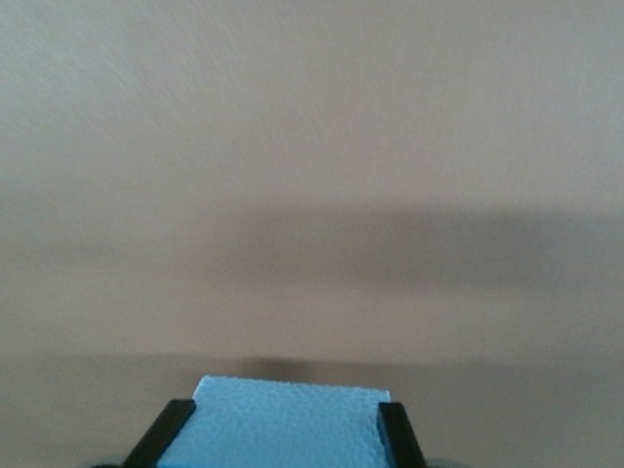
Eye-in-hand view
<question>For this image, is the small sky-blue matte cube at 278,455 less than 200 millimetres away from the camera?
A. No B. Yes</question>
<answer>B. Yes</answer>
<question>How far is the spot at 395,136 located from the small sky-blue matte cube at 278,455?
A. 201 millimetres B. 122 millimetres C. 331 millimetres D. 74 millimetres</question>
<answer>B. 122 millimetres</answer>
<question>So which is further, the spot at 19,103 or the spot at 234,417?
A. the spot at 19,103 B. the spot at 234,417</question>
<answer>A. the spot at 19,103</answer>
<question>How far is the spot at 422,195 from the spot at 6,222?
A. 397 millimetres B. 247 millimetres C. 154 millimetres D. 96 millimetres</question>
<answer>C. 154 millimetres</answer>
